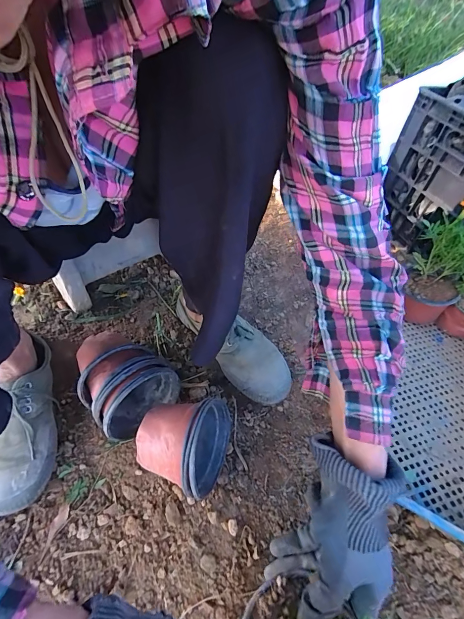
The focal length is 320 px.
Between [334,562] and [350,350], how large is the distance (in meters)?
0.16

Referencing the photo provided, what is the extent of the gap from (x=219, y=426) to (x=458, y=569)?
295 mm

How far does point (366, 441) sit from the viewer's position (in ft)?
0.83

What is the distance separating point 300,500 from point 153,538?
0.556ft

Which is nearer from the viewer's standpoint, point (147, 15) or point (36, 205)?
point (147, 15)

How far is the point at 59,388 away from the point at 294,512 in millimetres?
344

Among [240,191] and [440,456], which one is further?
[440,456]

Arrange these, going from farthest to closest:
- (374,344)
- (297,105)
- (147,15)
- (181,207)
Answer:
1. (374,344)
2. (181,207)
3. (297,105)
4. (147,15)

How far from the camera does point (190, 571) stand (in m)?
0.32

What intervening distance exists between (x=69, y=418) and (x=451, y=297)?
600 millimetres

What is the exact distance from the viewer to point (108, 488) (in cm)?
36.7

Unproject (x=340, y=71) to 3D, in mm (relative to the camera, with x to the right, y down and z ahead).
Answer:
(61, -135, 181)

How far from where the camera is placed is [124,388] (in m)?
0.35

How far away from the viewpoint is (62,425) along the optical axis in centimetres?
40.9

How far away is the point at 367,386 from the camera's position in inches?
10.28

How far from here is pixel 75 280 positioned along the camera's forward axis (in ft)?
1.51

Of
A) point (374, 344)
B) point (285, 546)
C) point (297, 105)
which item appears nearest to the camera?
point (297, 105)

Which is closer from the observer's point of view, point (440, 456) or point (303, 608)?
point (303, 608)

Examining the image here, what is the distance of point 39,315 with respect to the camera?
493 mm

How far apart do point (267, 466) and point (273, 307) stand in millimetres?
274

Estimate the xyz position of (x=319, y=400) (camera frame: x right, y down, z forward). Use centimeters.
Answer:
(12.8, 13.3, 46.7)

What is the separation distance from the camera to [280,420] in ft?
1.46

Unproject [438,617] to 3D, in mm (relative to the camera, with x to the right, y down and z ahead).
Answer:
(211, 313, 324)
